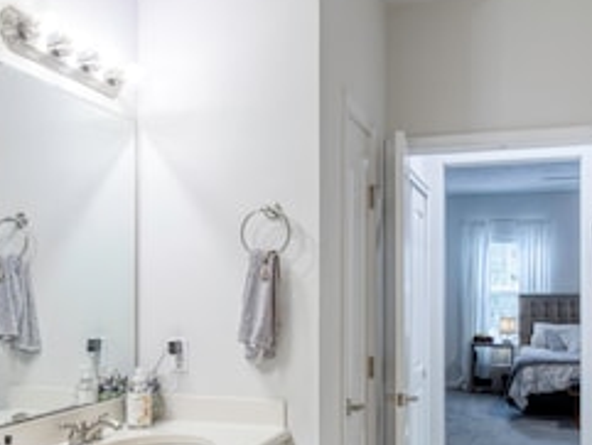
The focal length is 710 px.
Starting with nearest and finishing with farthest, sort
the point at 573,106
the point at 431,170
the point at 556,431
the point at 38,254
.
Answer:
the point at 38,254 < the point at 573,106 < the point at 431,170 < the point at 556,431

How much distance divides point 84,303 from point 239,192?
0.62 meters

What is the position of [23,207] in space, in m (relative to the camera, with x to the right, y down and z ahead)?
(-0.80, -0.04, 2.07)

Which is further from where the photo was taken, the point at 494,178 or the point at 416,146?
the point at 494,178

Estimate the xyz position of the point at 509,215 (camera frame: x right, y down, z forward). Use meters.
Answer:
(2.78, -0.06, 9.63)

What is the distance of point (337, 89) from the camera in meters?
2.56

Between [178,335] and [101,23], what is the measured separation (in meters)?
1.06

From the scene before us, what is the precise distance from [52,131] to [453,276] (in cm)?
800

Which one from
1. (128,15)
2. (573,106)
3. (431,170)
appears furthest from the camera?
(431,170)

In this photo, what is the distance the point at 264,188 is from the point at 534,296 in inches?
302

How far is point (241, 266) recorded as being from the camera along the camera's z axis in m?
2.34

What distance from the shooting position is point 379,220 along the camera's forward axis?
315 centimetres

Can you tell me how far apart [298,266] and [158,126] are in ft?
2.36

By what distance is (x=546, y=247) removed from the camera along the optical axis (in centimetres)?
942

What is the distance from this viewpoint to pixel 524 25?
338 centimetres

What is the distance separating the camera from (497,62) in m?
3.38

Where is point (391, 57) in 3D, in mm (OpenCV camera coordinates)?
(445, -771, 3544)

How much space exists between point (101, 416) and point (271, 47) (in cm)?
131

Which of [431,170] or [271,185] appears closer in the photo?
[271,185]

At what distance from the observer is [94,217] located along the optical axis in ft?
7.65

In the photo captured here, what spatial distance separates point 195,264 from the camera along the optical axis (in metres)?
2.41

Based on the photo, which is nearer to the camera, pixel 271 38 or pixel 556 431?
pixel 271 38

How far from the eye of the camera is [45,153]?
216 centimetres
